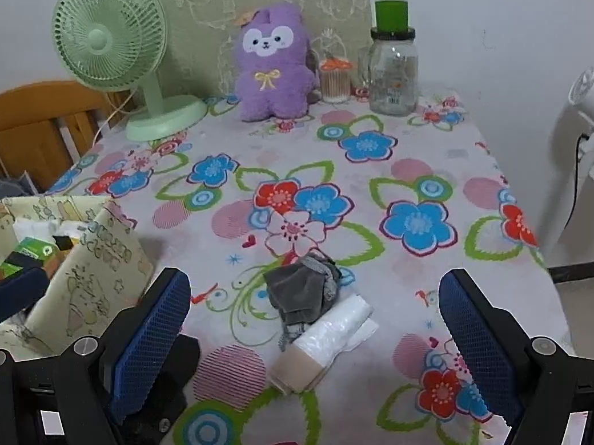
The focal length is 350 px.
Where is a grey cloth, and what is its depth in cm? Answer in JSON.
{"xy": [302, 287], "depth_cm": 26.0}
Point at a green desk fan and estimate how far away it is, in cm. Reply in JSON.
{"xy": [108, 17], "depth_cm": 42.7}
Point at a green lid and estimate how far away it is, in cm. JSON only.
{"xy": [390, 12], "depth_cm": 47.9}
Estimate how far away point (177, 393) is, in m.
0.092
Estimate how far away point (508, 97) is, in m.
0.661
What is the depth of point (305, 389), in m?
0.217
